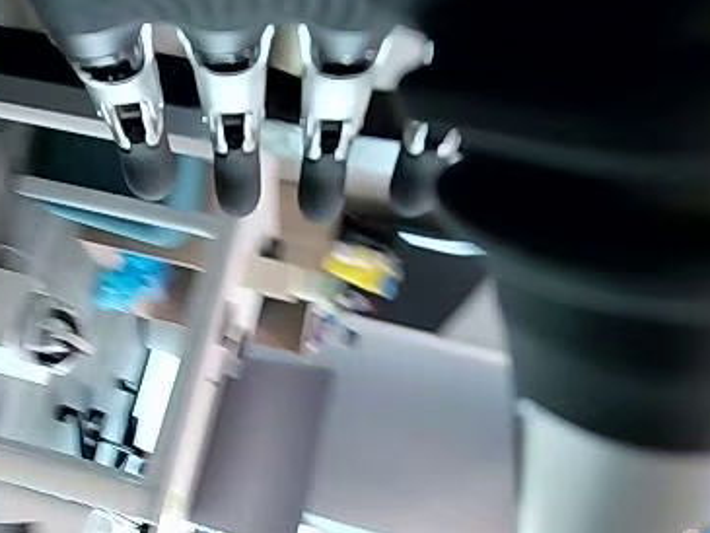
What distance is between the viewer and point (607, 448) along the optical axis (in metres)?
0.10

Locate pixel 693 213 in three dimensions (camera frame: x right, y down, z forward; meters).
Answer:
(0.027, -0.004, 0.051)

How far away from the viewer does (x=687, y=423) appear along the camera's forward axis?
0.272ft

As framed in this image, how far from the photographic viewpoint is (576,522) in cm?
11.5

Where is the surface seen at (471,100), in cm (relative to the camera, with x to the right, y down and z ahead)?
(0.9, -1.3, 5.1)

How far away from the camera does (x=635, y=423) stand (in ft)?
0.28

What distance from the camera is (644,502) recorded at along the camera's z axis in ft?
0.34

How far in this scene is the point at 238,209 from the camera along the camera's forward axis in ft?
0.60

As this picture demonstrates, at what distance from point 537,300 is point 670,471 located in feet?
0.15

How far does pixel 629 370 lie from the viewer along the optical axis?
79 mm

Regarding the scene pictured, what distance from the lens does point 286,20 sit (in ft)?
0.21

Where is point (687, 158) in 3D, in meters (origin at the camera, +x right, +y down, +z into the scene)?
(0.024, -0.008, 0.046)

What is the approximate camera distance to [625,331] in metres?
0.07

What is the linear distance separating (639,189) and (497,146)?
0.039 ft
